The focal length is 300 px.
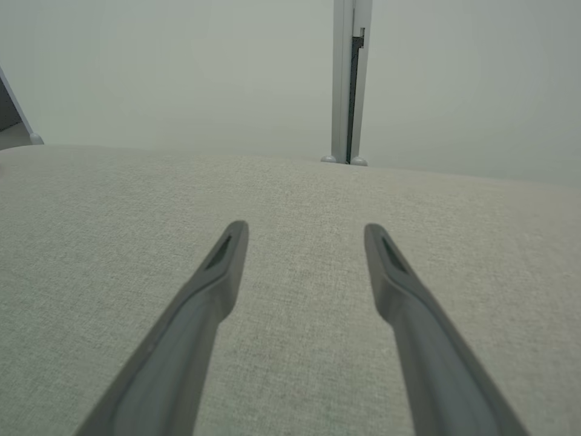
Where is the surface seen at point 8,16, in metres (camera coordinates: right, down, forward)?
(-0.725, -0.516, 0.749)

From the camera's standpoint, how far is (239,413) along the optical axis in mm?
151

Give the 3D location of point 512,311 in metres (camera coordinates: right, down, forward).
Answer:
(0.145, 0.062, 0.183)

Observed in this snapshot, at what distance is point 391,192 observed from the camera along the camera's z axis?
0.318 metres

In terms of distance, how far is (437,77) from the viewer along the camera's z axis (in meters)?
0.538

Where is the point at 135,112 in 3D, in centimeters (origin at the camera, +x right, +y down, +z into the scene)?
(-40.4, -27.7, 79.1)

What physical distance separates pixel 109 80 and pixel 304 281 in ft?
2.698

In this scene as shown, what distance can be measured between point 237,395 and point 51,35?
3.230 ft

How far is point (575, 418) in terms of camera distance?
0.133 metres

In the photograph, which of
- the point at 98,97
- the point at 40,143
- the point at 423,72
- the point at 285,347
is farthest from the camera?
the point at 40,143

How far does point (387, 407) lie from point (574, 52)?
0.642 metres

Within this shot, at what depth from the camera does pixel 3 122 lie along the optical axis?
160.3cm

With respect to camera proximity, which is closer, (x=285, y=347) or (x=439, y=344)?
(x=439, y=344)

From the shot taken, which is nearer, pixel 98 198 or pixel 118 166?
pixel 98 198

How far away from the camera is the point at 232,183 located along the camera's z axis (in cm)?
34.8

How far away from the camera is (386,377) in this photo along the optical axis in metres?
0.157

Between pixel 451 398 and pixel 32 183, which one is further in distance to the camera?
pixel 32 183

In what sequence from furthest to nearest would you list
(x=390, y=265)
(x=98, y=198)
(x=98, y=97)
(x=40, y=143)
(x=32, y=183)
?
1. (x=40, y=143)
2. (x=98, y=97)
3. (x=32, y=183)
4. (x=98, y=198)
5. (x=390, y=265)

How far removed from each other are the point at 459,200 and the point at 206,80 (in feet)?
1.986

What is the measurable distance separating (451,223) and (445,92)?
403 millimetres

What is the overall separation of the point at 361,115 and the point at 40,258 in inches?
22.70

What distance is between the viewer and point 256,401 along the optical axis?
155 mm

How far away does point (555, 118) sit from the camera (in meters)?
0.502
